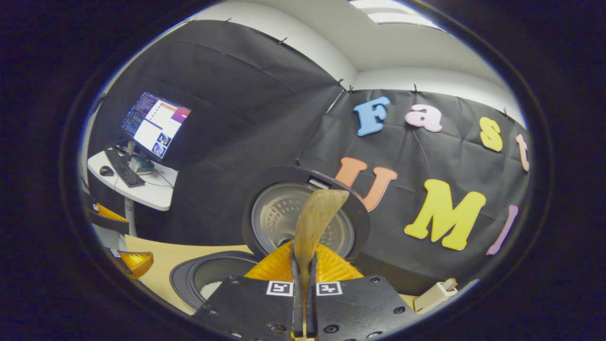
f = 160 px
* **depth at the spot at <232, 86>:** 705 millimeters.
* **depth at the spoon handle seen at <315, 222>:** 105 millimeters.
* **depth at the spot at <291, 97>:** 993 millimeters.
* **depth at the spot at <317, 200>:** 106 millimeters.
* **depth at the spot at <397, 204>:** 600 millimeters.
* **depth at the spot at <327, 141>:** 1049 millimeters.
